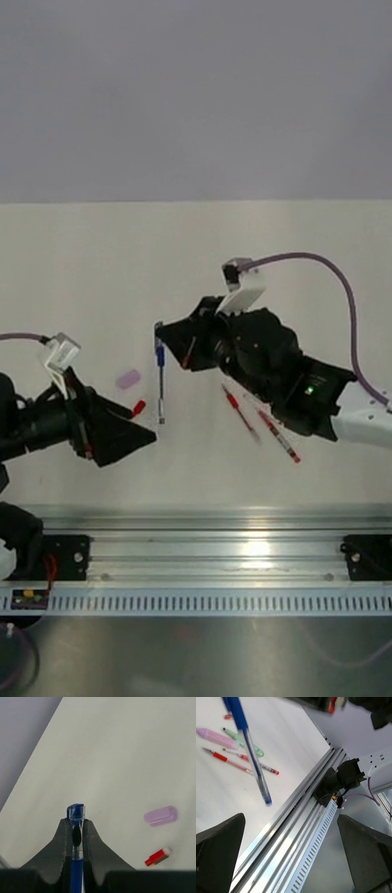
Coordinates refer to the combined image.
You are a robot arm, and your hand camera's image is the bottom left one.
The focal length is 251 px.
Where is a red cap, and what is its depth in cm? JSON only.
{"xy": [158, 856], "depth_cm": 35.6}
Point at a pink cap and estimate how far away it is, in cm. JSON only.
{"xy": [159, 815], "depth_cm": 37.6}
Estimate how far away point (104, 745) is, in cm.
52.4
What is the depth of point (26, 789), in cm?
63.9
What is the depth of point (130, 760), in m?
0.467
